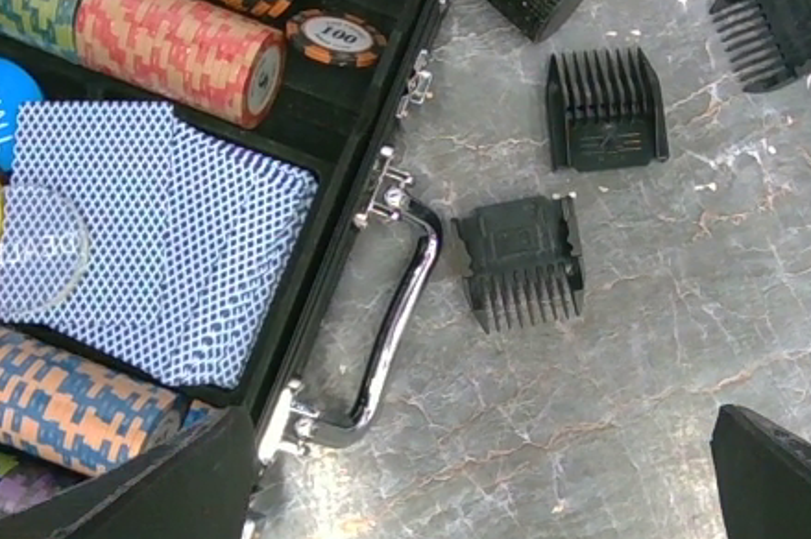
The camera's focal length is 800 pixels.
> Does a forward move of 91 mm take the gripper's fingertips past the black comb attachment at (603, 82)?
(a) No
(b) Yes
a
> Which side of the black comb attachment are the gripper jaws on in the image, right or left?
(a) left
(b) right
a
